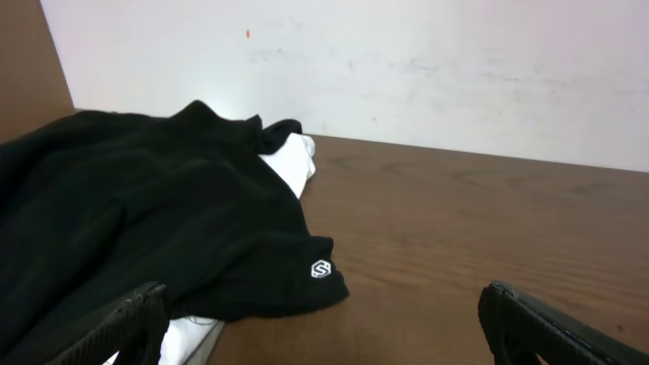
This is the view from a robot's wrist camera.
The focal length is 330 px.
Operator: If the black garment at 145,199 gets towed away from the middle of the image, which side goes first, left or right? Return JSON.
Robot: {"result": "left"}
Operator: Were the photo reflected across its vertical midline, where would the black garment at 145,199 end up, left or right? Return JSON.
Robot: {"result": "right"}
